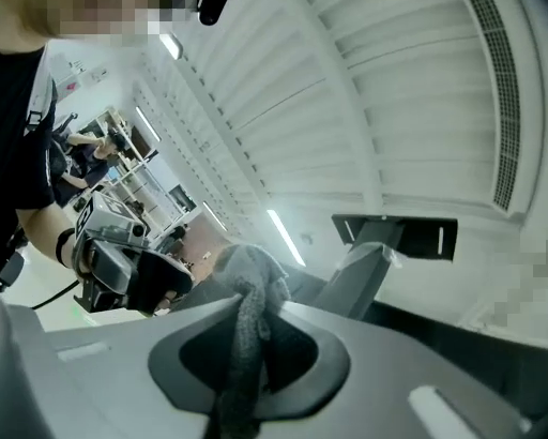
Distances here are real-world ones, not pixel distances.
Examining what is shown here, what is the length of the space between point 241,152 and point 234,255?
248.7 cm

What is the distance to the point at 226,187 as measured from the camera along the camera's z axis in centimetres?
380.2

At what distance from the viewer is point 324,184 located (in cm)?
176.5

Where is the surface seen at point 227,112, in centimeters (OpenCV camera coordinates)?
(-61.7, -148.3, 193.1)

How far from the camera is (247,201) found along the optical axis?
3457mm

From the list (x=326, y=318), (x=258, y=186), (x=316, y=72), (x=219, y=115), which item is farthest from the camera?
(x=258, y=186)

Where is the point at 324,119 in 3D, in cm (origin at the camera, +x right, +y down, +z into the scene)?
(45.2, -85.3, 124.1)

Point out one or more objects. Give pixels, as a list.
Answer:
- slatted ceiling (415, 104)

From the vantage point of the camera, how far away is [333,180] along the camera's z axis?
5.399ft

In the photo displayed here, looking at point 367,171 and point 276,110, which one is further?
point 276,110

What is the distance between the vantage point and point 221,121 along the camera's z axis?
80.15 inches

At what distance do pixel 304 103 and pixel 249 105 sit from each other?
2.377ft

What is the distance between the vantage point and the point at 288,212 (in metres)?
2.678

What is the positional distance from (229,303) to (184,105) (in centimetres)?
357.9

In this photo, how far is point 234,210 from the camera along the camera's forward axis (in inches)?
161.71

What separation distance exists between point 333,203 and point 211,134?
2.360 m

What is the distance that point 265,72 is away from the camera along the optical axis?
119.9 centimetres

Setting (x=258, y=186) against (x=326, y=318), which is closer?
(x=326, y=318)
